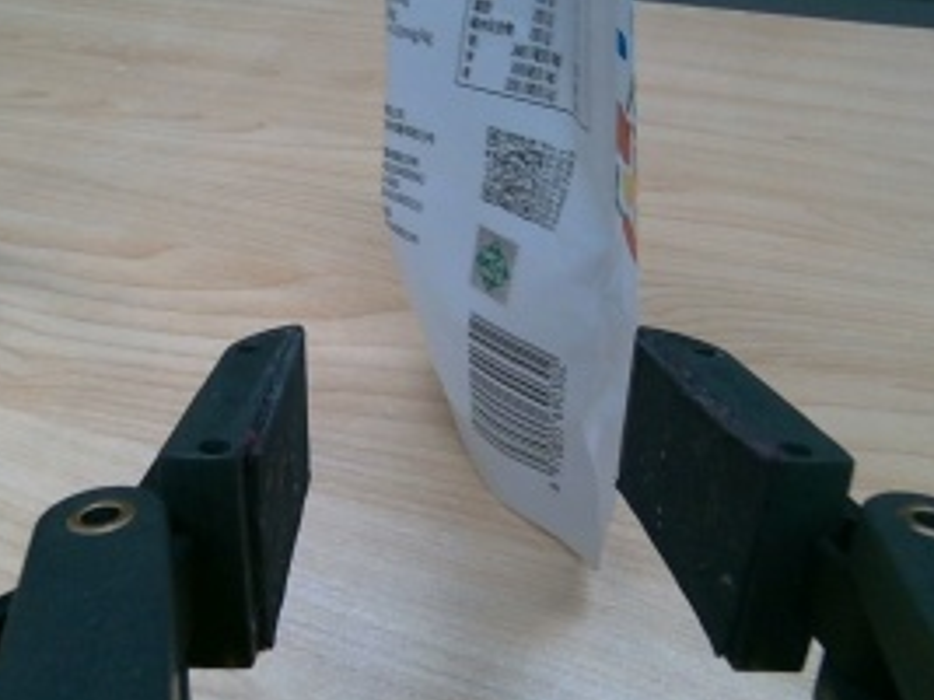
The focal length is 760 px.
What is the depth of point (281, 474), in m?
0.086
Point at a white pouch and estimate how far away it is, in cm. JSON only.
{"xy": [512, 103], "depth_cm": 13.6}
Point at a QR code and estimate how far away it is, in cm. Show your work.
Location: (526, 173)
Opposite edges: (512, 210), (533, 140)
Span in pixels = √((533 - 512)² + (210 - 140)²) = 73 px
Real span ≈ 1.3 cm
Depth = focal length · real span / span in pixels = 760 · 1.3 / 73 = 13.5 cm
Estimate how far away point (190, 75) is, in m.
0.379
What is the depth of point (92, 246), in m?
0.263
